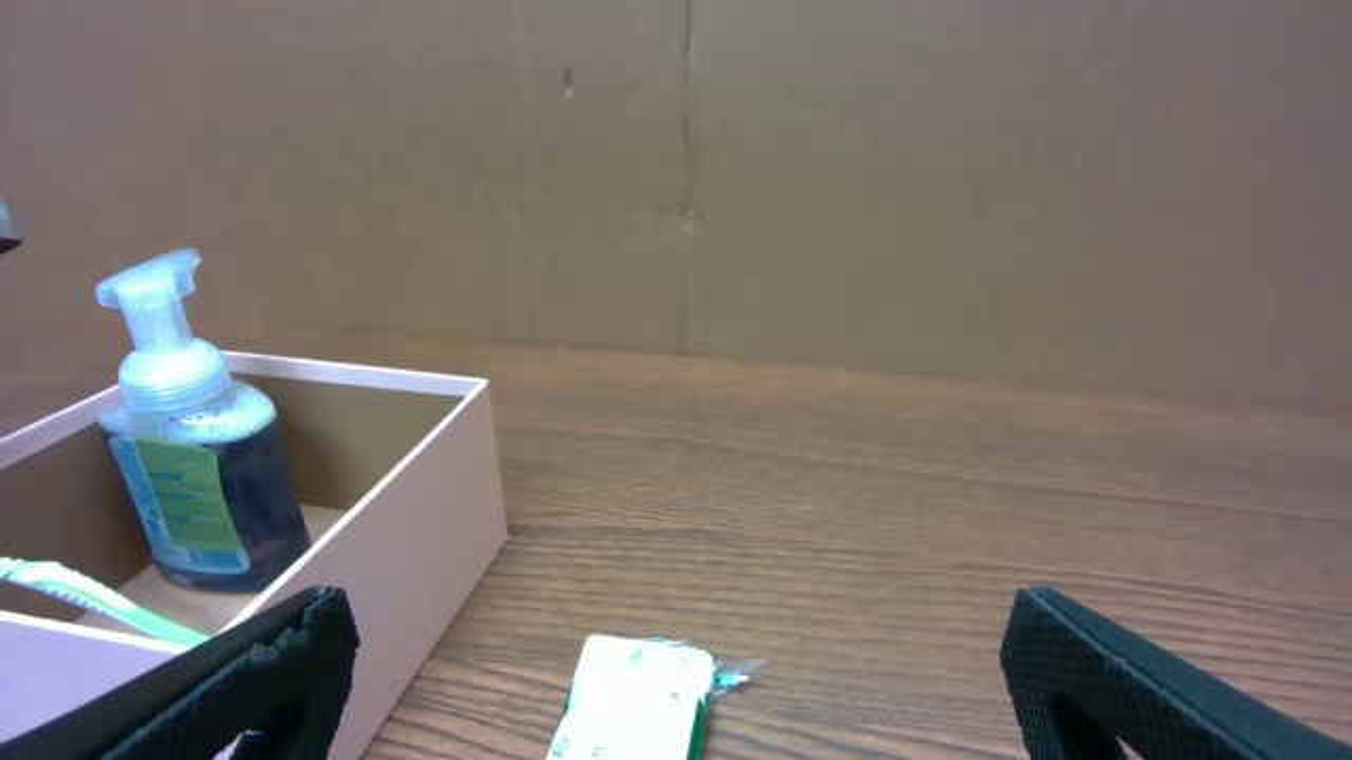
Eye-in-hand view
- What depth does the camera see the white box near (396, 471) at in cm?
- 28.2 cm or so.
